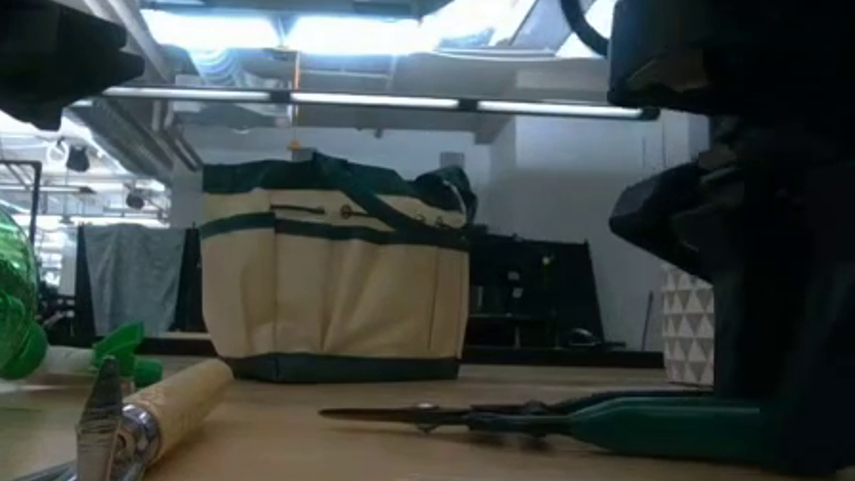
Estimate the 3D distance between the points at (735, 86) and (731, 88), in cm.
0.1
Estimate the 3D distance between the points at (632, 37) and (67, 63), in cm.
34.2
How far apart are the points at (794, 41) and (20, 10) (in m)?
0.355
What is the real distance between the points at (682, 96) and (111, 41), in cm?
29.5
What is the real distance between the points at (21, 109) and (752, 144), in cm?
42.6
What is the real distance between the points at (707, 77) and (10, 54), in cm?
32.7
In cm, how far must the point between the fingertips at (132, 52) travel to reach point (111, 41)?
2.4
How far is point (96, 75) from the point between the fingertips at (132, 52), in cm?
3.5
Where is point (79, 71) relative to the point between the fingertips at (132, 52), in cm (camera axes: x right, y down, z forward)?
-4.0, 0.6, 1.8
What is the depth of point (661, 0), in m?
0.168
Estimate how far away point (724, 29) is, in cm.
15.7
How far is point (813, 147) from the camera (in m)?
0.196
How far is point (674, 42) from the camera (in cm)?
16.1
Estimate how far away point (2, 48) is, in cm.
33.2
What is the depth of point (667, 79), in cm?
18.3
